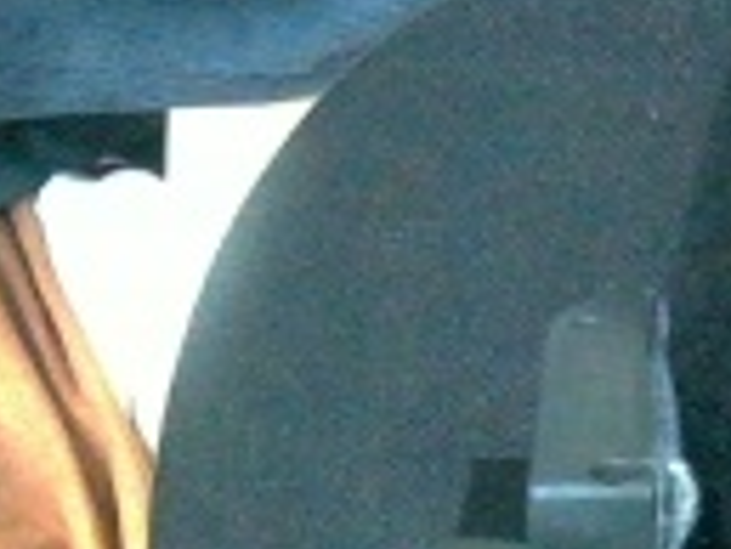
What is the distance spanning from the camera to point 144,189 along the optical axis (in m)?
0.414

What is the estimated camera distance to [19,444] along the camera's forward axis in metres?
0.390

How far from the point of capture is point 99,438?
1.290 feet

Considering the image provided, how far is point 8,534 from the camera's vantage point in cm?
37.6

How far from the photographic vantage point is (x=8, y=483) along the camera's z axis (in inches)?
15.17

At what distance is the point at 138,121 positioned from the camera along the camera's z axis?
409mm

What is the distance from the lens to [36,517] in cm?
38.5
